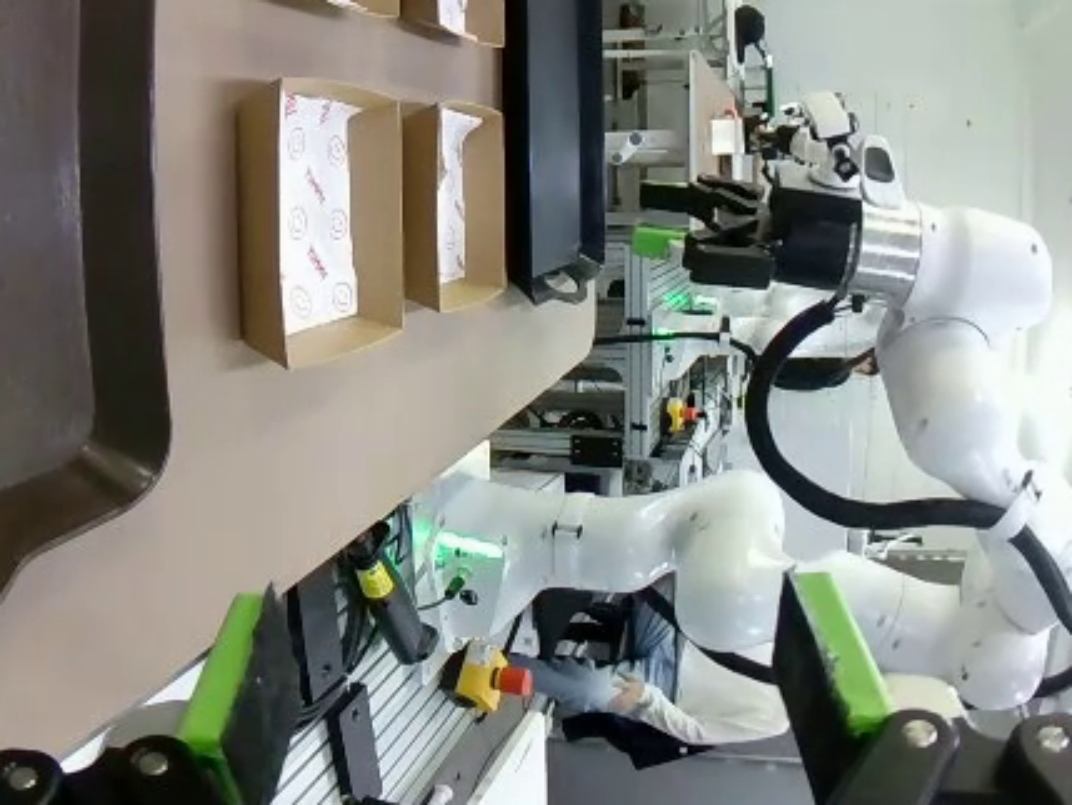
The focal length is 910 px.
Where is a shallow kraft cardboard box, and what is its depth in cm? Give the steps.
Pixel: (373, 128)
Edge pixels: (318, 80), (323, 360)
Apparent size = sqrt((323 - 318)^2 + (360 - 80)^2) = 280 px
Actual size: about 15.7 cm
Depth = focal length * actual size / apparent size = 910 * 15.7 / 280 = 51.0 cm
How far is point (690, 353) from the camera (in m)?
2.821
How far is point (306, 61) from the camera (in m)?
0.489
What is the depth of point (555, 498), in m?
1.040
